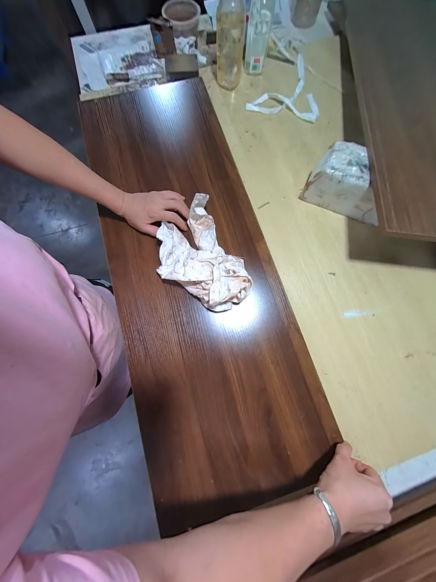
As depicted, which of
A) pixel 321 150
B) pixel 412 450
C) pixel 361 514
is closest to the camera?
pixel 361 514

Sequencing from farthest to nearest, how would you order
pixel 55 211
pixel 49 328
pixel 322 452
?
1. pixel 55 211
2. pixel 322 452
3. pixel 49 328

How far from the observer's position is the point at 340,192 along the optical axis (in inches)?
17.38

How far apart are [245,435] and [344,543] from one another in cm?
21.9

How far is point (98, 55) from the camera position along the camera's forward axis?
61.0 centimetres

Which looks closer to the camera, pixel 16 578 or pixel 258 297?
pixel 16 578

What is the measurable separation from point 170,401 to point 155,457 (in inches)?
3.55

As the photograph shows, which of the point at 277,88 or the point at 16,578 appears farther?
the point at 277,88

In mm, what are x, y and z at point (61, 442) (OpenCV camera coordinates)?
(-151, 147, 182)

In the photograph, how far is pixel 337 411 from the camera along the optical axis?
1.306ft

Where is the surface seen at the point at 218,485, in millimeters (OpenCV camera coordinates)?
(1, 342, 331)

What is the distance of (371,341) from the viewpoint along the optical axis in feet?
1.413

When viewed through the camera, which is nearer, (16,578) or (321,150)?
(16,578)

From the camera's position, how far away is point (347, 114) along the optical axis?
0.589 metres

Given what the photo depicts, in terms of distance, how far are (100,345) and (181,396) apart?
0.595 feet

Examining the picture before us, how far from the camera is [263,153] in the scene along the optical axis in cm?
52.7

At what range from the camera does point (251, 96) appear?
1.907 ft

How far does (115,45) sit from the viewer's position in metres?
0.632

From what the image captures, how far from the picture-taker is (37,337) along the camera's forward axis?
0.206 m

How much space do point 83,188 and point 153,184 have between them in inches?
5.81

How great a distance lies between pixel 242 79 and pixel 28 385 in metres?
0.906

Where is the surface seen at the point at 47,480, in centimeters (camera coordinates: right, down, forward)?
(-14.8, 16.3, 16.2)

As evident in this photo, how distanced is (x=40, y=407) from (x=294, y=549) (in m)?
0.320
